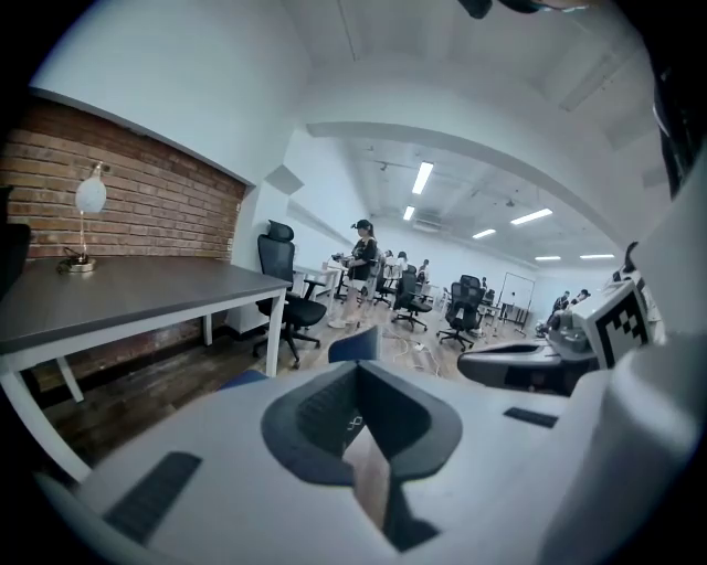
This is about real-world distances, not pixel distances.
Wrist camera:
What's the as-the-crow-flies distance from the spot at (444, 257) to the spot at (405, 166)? 2.87 m.
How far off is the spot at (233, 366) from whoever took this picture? 1.00 m.
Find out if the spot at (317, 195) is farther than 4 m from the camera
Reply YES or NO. NO.
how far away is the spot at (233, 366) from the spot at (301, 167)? 1.76 m.
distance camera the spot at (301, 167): 1.31 m.
